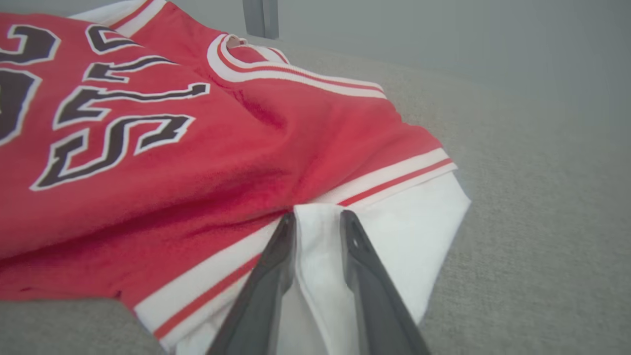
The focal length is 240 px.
In this picture, how far from the camera is the spot at pixel (135, 229)? (in millimeters)
90 millimeters
Does the camera see the spot at pixel (463, 91) from a shorter distance than the spot at pixel (122, 43)? (Y/N)
N
The spot at pixel (467, 91) — depth? (in millimeters)
220 millimeters
Estimate the camera's range to the spot at pixel (66, 79). (in millimeters)
111 millimeters
Please give distance of the spot at pixel (369, 138) from the spot at pixel (467, 91). (in millimeters)
152 millimeters
By how much does the camera's distance to the spot at pixel (381, 70) exceed its distance to the spot at pixel (369, 138)? (in millimeters)
93 millimeters
How long would a straight line from the spot at pixel (66, 79) to the spot at pixel (135, 229) be? (in millimeters)
88 millimeters
